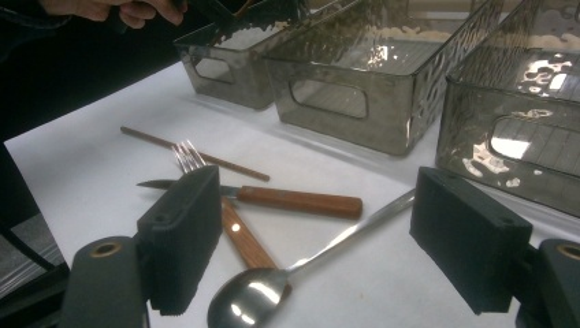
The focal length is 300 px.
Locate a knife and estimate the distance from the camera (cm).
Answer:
[294, 200], 22.7 cm

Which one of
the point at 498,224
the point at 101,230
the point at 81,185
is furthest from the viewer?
the point at 81,185

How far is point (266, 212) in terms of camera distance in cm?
23.9

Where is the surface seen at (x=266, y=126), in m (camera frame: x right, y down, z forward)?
(-0.027, -0.043, 0.339)

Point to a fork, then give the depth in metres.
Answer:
(188, 157), 0.320 metres

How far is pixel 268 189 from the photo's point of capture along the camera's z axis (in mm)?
239

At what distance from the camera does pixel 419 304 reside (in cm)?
16.6

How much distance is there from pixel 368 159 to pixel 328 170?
0.120 ft

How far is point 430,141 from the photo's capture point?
0.867 ft

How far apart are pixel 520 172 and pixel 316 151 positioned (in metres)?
0.157

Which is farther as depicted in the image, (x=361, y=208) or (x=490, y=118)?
(x=361, y=208)

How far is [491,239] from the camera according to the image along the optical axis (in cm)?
6.7

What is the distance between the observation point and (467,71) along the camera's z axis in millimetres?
211

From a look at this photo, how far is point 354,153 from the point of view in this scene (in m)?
0.272

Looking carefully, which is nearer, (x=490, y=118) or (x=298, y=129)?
(x=490, y=118)

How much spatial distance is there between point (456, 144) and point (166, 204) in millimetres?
203

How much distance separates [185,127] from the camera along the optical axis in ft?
1.219

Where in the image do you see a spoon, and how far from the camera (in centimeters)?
(274, 287), 17.7 centimeters

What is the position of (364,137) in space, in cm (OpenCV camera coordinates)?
(6.7, -2.4, 26.6)

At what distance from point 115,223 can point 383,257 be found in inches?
8.95
